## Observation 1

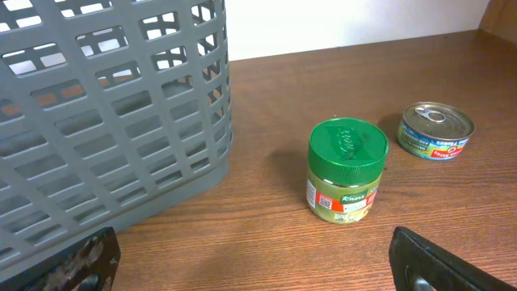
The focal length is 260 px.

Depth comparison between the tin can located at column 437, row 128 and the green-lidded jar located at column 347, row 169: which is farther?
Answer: The tin can
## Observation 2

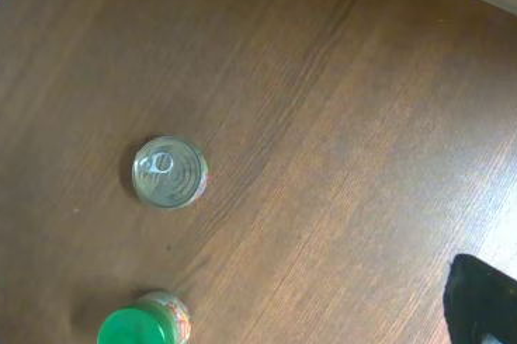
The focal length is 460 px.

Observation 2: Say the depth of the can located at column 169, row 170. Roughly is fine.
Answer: Roughly 47cm
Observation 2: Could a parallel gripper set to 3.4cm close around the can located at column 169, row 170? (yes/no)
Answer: No
